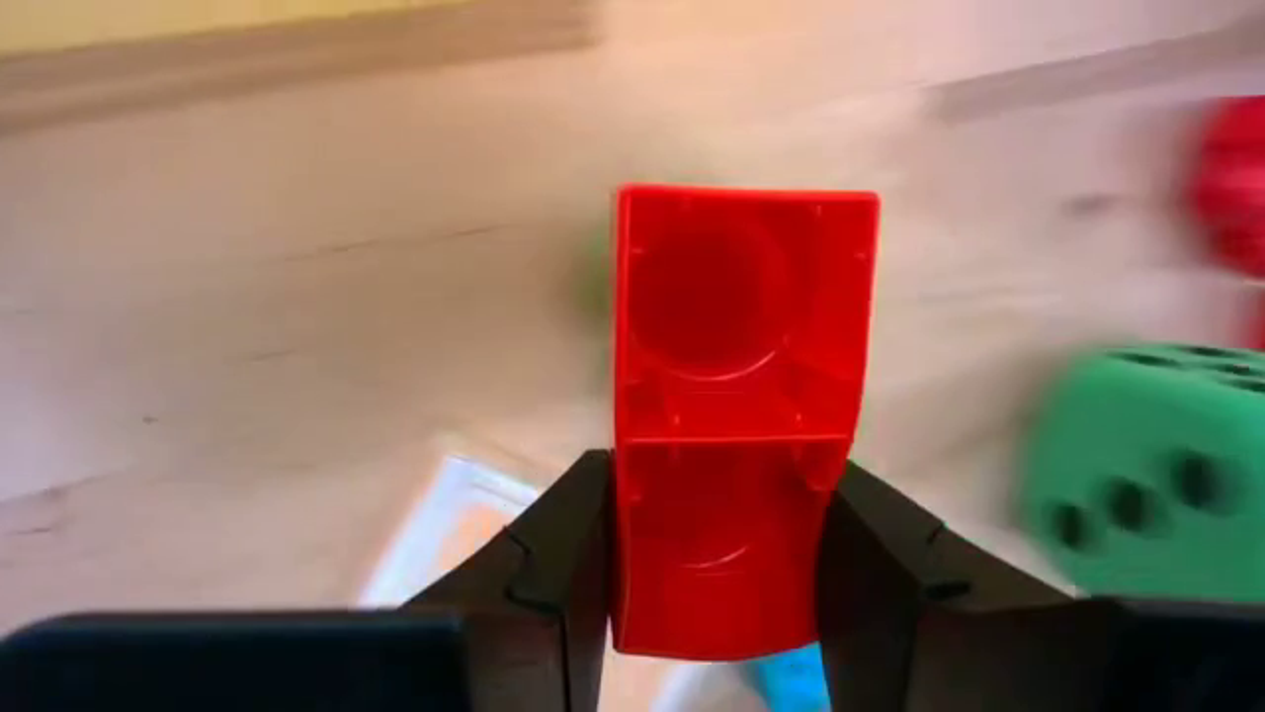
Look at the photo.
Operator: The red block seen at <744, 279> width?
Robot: approximately 3.0 centimetres
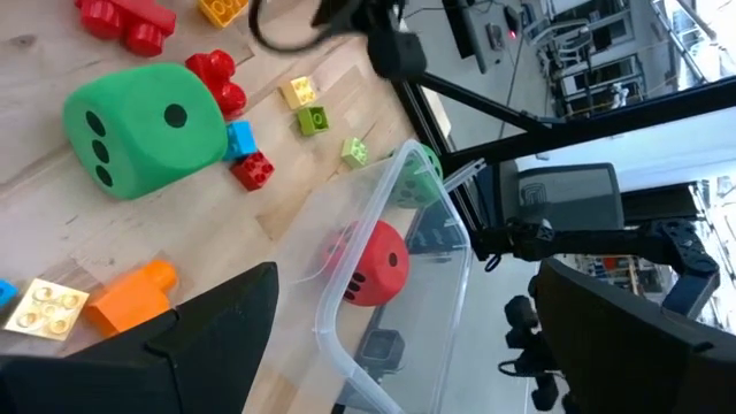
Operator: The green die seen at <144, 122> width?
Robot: approximately 10.3 centimetres
